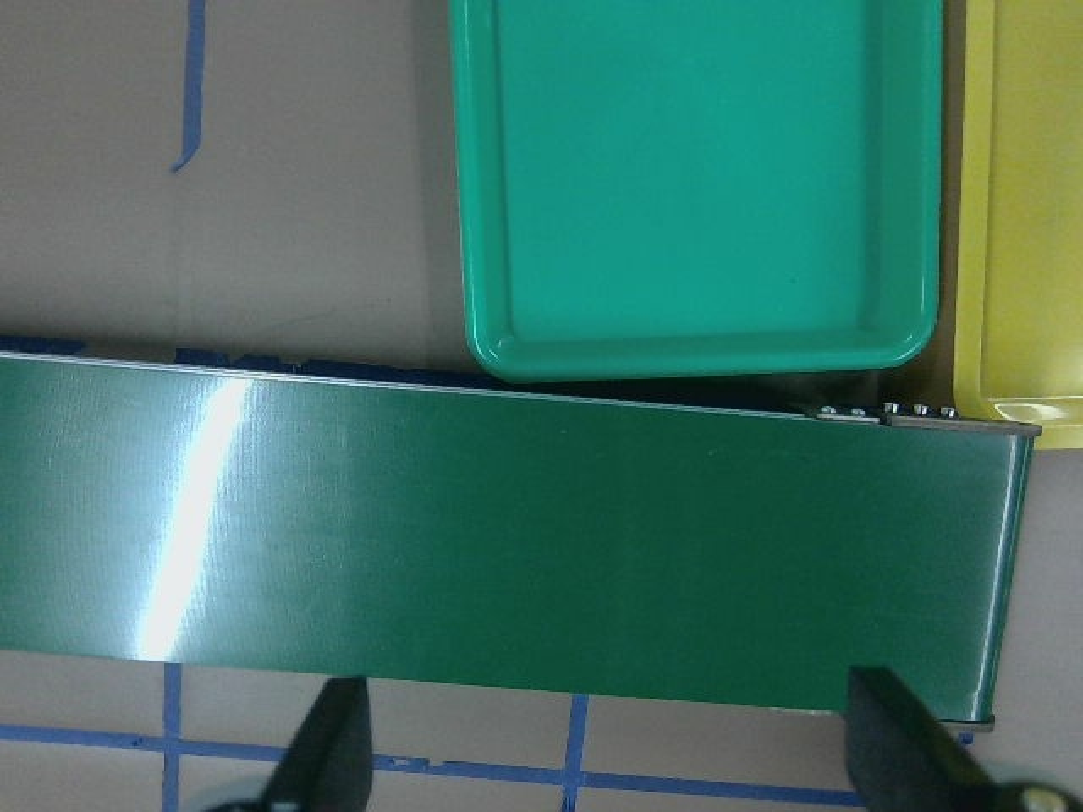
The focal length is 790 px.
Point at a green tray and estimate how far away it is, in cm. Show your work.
Pixel: (701, 178)
Endpoints: (461, 190), (938, 190)
Span in the image = 938 - 461 = 477 px
True span ≈ 24.9 cm
Distance = focal length * true span / span in the image = 790 * 24.9 / 477 = 41.2 cm
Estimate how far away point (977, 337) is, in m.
0.419
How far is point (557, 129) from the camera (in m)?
0.427
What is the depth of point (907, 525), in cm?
39.1
